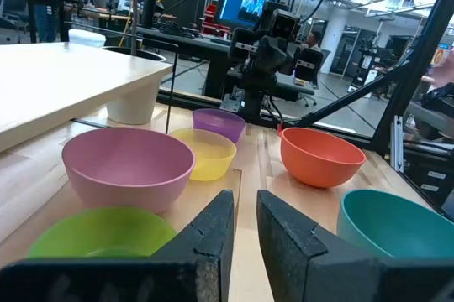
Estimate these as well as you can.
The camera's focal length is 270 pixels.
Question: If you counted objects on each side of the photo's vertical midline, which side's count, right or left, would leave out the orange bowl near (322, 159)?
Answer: left

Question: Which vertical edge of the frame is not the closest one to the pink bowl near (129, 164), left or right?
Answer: right

